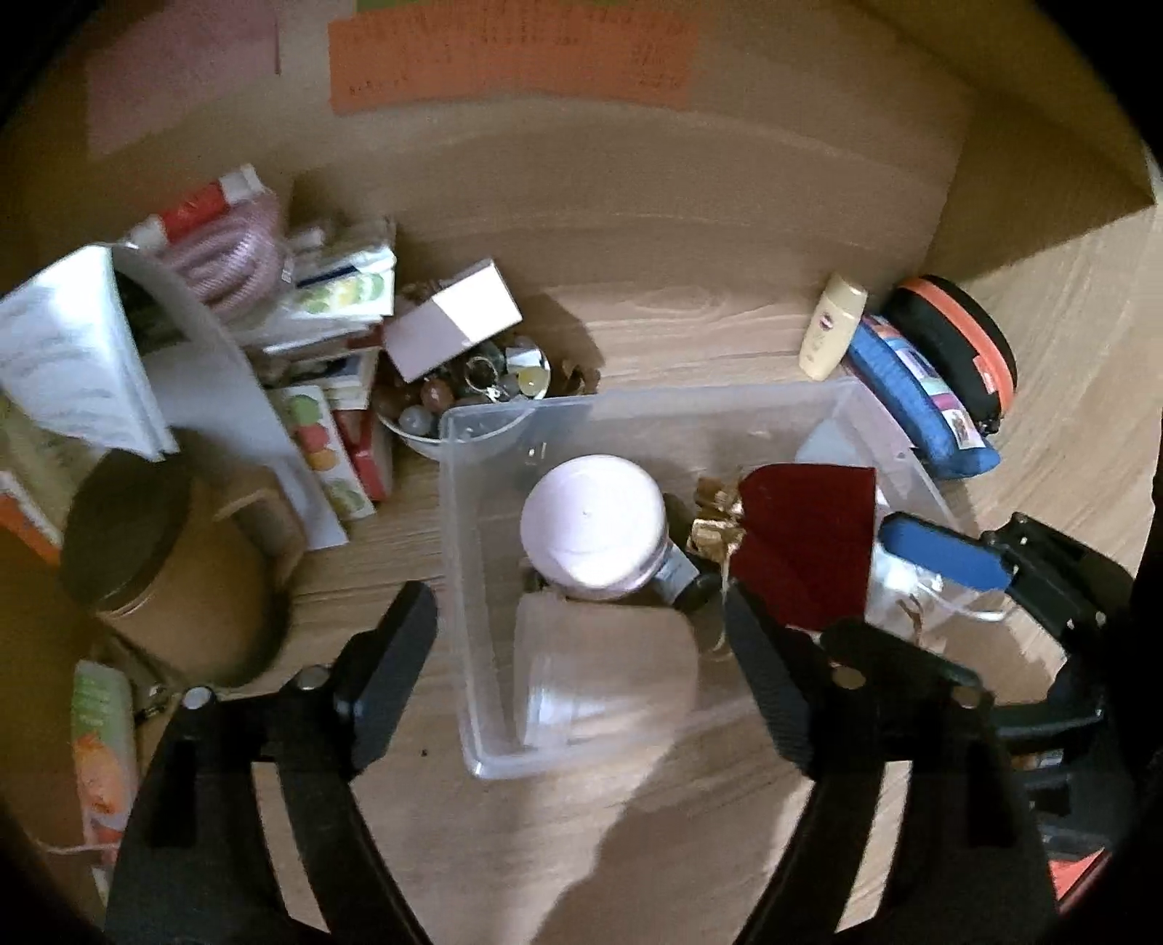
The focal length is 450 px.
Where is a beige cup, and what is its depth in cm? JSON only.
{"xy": [602, 668], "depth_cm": 14.7}
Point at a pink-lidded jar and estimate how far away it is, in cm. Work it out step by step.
Position in the image: (593, 520)
Edges: (520, 540), (666, 518)
Size in the image = √((666 − 520)² + (540 − 518)²) = 148 px
Actual size ≈ 5.9 cm
Depth = focal length × actual size ÷ size in the image = 450 × 5.9 ÷ 148 = 17.9 cm
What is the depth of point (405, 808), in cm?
15.2
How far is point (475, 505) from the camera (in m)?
0.248
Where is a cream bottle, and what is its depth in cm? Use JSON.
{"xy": [833, 327], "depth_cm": 32.0}
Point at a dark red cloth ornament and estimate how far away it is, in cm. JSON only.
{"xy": [807, 546], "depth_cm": 17.3}
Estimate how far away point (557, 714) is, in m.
0.135
